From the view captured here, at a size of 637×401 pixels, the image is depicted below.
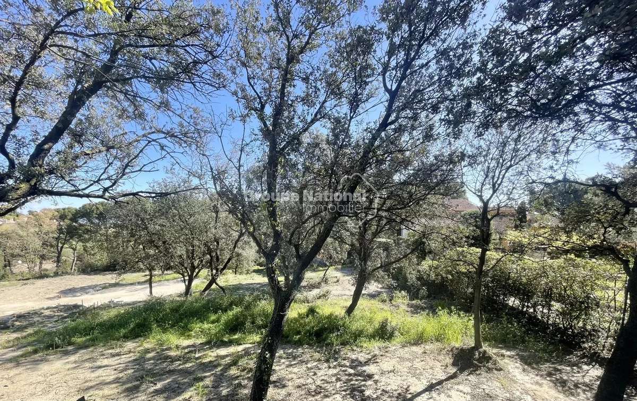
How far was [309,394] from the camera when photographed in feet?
13.9

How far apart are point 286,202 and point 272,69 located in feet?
8.16

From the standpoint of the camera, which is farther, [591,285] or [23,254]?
[23,254]

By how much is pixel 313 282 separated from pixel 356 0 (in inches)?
567

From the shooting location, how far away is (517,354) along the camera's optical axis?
576cm

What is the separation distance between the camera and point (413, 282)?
35.9 ft

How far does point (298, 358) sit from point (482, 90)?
6167mm

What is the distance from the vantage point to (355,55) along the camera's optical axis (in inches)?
149

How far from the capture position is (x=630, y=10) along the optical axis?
1.82m

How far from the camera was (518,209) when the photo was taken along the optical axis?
464 cm

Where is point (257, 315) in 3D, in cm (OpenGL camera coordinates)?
(-194, -368, -781)

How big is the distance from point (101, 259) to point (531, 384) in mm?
35764

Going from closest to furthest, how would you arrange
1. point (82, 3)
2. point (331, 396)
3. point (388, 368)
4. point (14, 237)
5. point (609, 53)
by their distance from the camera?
point (609, 53), point (82, 3), point (331, 396), point (388, 368), point (14, 237)

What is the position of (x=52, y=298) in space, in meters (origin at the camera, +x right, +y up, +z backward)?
(-18.76, -6.90, -17.25)

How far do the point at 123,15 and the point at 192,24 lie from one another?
1024mm

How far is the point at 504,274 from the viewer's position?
8523 millimetres

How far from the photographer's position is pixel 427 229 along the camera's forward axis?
5023 millimetres

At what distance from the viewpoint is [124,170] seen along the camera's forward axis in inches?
202

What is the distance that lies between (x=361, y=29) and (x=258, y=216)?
3435 mm

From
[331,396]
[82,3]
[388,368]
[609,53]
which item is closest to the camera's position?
[609,53]

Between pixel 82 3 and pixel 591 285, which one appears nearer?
pixel 82 3

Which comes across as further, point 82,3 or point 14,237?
point 14,237

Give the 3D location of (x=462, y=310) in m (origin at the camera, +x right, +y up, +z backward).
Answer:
(5.80, -4.42, -9.86)
